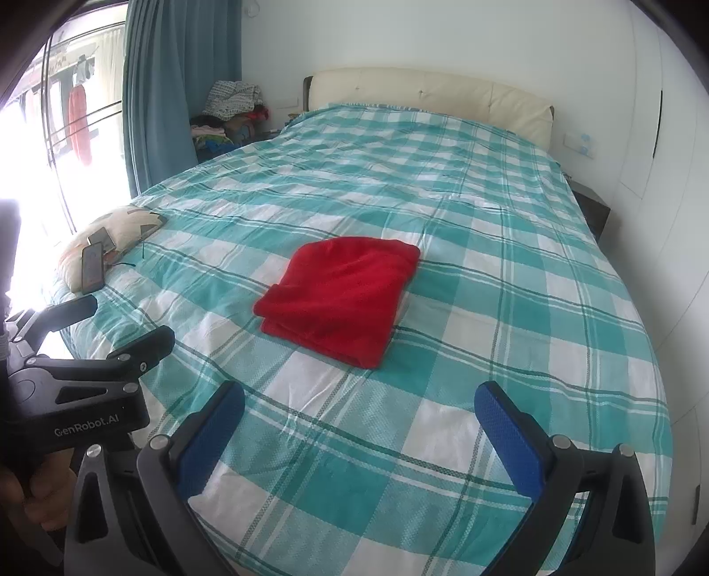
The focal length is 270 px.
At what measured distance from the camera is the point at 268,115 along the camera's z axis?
74.01 inches

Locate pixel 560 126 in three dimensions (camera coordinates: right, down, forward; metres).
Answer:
(1.318, -1.167, 1.110)

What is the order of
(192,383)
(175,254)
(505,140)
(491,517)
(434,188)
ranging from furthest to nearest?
(505,140)
(434,188)
(175,254)
(192,383)
(491,517)

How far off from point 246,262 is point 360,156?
0.796m

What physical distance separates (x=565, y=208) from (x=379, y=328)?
97.2 centimetres

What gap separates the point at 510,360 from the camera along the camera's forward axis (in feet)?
1.113

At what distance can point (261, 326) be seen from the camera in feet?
1.245

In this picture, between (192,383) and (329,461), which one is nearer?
(329,461)

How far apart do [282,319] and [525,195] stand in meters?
0.951

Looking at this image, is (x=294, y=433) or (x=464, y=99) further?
(x=464, y=99)

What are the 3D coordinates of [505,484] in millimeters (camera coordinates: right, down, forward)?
(158, 191, 215)

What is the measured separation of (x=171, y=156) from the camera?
1.403 metres

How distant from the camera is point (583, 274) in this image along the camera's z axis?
0.446 meters

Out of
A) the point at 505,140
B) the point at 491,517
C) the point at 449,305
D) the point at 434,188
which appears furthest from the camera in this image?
the point at 505,140

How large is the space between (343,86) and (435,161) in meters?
1.009

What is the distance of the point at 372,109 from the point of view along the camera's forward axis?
133.6cm

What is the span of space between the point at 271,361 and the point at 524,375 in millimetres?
346

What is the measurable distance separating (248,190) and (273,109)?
1.753m

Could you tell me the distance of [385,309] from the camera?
359 millimetres

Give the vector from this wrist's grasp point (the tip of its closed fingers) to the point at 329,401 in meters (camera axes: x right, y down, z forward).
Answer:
(-0.034, 0.073, 0.168)

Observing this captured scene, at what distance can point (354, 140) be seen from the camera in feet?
4.090

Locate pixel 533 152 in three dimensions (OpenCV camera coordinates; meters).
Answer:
(0.960, -0.839, 1.095)

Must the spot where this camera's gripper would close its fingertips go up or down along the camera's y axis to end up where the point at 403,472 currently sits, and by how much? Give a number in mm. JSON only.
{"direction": "down", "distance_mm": 132}

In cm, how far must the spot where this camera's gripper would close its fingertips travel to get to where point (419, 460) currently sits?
18.0

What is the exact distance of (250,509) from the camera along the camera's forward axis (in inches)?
7.84

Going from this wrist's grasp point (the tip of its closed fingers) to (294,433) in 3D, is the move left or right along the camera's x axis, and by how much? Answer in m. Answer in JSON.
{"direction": "left", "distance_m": 0.070}

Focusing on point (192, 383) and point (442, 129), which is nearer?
point (192, 383)
